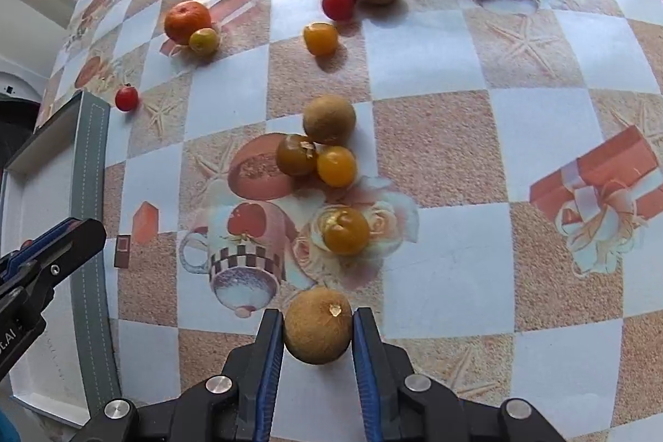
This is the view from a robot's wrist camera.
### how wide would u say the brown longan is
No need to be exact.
approximately 0.02 metres

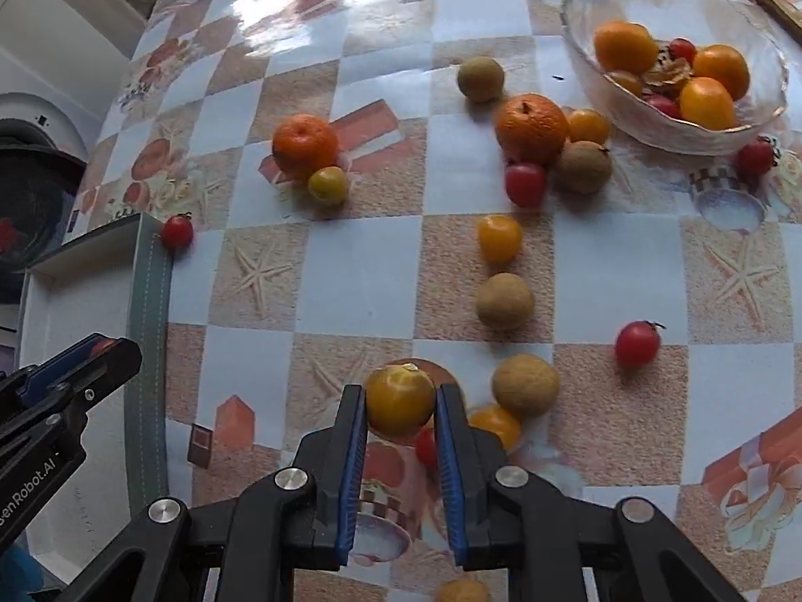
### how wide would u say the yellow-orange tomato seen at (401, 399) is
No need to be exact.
approximately 0.02 metres

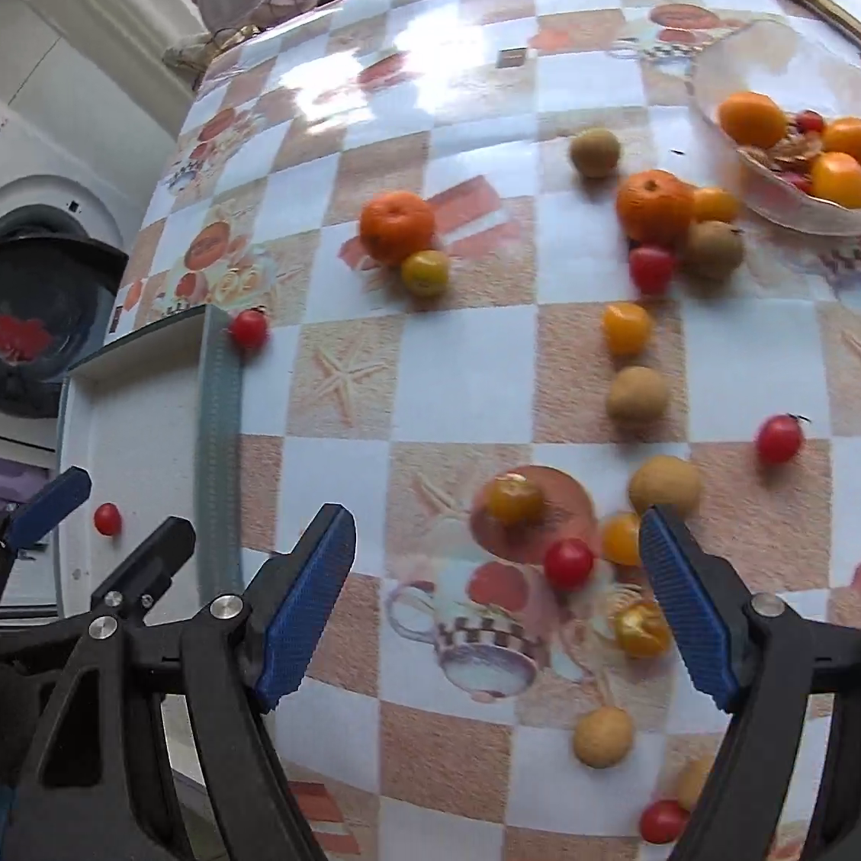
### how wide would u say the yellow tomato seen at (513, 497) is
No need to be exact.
approximately 0.02 metres

